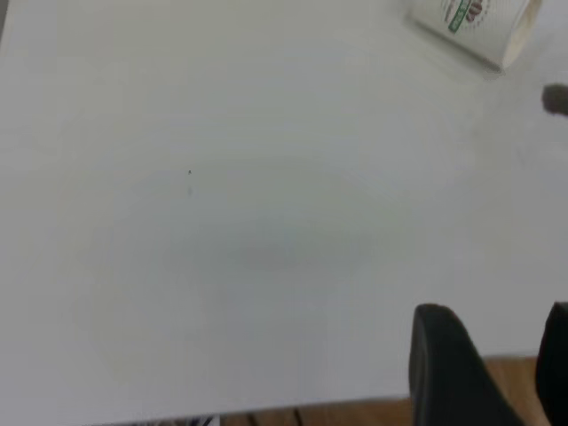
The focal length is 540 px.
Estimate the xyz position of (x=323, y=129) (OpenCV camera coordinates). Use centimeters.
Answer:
(3.5, -9.5, 57.1)

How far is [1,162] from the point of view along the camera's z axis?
21.96 inches

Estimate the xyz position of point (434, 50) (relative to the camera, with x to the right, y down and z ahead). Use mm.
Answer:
(161, -190, 612)

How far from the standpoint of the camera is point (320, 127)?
0.572 m

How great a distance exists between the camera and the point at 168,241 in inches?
20.36

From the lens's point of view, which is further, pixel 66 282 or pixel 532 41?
pixel 532 41

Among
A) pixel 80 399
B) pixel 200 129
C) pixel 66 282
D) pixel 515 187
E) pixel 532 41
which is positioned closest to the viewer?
pixel 80 399

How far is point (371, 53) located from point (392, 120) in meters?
0.093

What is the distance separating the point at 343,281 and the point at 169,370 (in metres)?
0.169

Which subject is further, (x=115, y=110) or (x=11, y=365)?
(x=115, y=110)

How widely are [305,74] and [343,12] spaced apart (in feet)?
0.333

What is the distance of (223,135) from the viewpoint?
569mm

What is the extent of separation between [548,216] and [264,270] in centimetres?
27.4

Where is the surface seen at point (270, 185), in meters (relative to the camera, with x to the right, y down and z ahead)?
(-0.020, -0.035, 0.542)

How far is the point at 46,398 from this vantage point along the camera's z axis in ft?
1.497

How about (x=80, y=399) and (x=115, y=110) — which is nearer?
(x=80, y=399)

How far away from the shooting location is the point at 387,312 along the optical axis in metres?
0.483

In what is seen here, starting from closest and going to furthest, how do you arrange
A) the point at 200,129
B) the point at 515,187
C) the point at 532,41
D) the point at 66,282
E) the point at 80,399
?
the point at 80,399 → the point at 66,282 → the point at 515,187 → the point at 200,129 → the point at 532,41

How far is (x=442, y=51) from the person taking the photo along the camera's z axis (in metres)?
0.607

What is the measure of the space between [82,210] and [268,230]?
18.2cm

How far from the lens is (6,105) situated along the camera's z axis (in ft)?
1.935

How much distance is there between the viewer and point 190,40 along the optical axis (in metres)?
0.627

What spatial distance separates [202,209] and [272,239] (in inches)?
3.02
